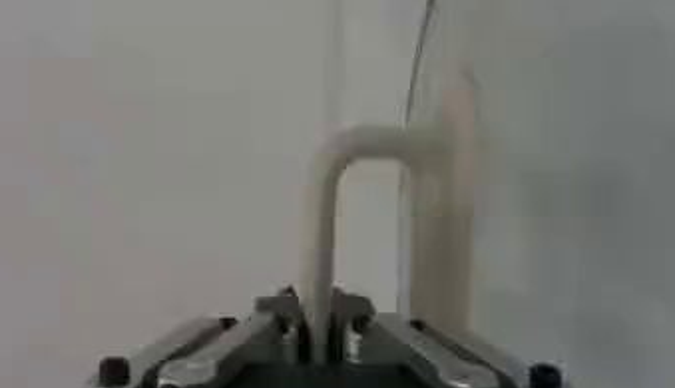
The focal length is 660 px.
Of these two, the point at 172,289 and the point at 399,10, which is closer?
the point at 399,10

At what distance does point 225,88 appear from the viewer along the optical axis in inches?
22.80

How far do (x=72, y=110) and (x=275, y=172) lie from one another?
0.625ft

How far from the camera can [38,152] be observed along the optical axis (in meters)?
0.562

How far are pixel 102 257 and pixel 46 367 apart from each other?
0.402 feet

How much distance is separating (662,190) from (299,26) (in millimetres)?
402

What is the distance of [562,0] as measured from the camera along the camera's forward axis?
10.86 inches

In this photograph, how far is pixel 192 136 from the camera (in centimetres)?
58.5

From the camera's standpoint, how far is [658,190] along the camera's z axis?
9.15 inches

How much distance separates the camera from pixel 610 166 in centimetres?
25.7

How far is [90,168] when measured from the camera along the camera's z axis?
575mm

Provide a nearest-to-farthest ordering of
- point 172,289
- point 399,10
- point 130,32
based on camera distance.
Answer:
point 399,10 → point 130,32 → point 172,289

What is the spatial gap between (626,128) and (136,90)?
431 mm

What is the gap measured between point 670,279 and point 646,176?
3.5 cm

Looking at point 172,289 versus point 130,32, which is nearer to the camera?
point 130,32

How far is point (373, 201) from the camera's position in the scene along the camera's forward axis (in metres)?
0.575

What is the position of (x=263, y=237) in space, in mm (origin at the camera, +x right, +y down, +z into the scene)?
(-71, 41, 624)

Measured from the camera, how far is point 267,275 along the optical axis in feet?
2.081

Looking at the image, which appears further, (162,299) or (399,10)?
(162,299)

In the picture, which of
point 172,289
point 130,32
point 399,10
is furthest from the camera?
point 172,289

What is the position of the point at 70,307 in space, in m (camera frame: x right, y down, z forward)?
(-0.251, 0.106, 0.606)

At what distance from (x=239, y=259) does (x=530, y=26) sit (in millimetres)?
395

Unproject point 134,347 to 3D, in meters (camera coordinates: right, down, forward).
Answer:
(-0.196, 0.147, 0.629)
